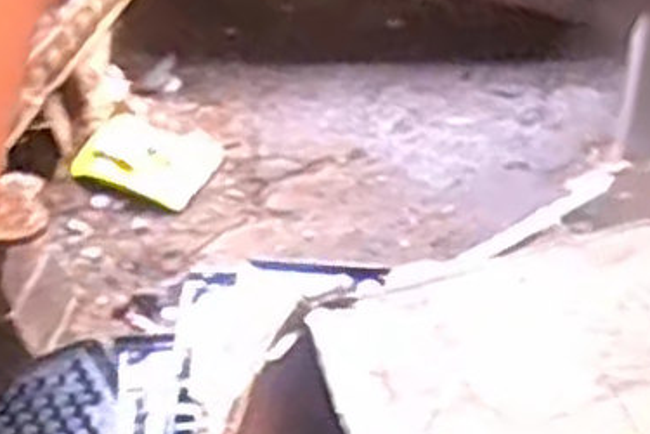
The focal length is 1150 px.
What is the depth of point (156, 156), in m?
1.517
